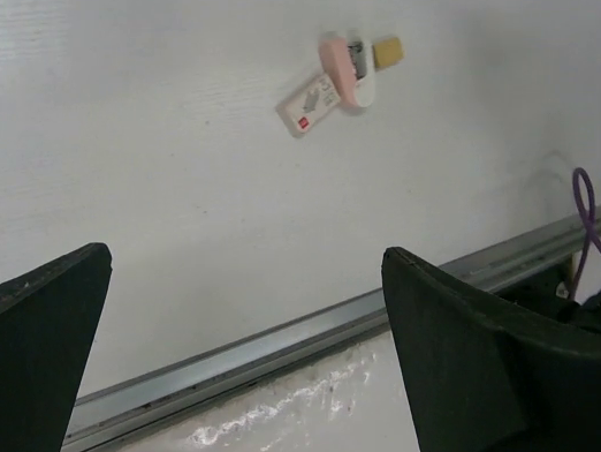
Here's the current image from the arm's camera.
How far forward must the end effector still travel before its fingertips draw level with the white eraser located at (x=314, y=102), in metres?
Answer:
0.236 m.
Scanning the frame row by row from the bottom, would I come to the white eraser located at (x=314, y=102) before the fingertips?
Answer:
No.
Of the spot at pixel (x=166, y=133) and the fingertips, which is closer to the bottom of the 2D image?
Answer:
The fingertips.
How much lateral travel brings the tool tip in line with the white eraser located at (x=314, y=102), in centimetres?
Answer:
Right 5.2 cm.
